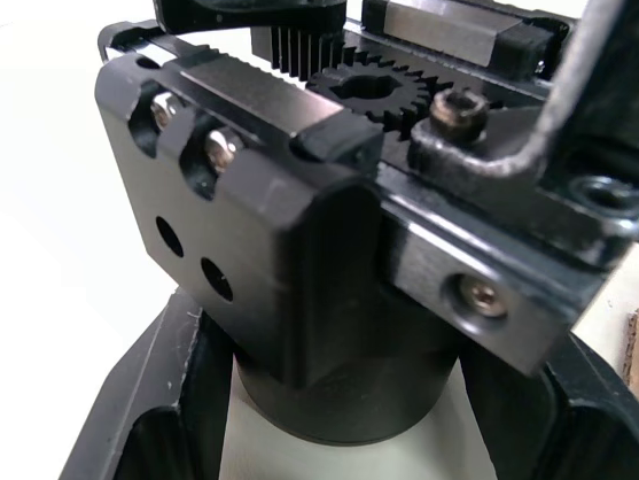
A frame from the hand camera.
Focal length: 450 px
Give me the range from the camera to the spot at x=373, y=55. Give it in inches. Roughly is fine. 3 inches.
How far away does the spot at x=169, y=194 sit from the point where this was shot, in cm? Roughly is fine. 6 centimetres.
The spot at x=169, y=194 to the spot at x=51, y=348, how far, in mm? 68 millimetres.
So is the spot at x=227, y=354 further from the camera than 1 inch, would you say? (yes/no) Yes.
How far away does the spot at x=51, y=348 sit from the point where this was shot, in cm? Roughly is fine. 10 centimetres.
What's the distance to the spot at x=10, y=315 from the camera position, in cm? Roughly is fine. 11 centimetres.
